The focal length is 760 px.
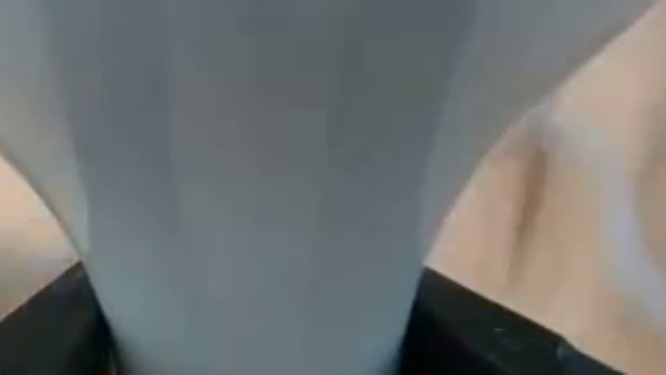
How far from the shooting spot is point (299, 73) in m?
0.061

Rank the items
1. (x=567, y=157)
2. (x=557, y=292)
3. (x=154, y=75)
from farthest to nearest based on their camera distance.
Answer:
(x=567, y=157), (x=557, y=292), (x=154, y=75)

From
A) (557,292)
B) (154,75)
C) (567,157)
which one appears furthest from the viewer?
(567,157)

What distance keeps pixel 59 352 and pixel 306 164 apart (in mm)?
30

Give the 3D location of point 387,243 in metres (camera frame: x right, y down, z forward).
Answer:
(0.005, 0.005, 0.076)

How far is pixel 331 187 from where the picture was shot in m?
0.069

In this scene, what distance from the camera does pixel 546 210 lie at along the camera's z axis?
29.9 cm

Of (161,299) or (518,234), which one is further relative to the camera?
(518,234)

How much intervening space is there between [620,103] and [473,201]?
0.262 feet

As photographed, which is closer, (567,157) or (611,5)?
(611,5)

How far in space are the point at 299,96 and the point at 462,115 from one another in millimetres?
16

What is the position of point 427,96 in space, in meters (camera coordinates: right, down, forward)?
(0.008, -0.008, 0.066)

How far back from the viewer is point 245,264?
0.072m

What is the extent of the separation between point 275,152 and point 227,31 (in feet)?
0.040

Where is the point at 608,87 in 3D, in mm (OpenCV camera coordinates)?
(111, -42, 336)

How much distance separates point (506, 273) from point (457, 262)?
0.017 meters

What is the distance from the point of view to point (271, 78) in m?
0.061

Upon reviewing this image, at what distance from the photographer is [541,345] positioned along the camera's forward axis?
8.3cm

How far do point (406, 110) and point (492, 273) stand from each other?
0.736 feet

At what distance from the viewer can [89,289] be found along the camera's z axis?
87 millimetres

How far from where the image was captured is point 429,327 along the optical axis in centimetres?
9.0

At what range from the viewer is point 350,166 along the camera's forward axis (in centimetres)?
6.8
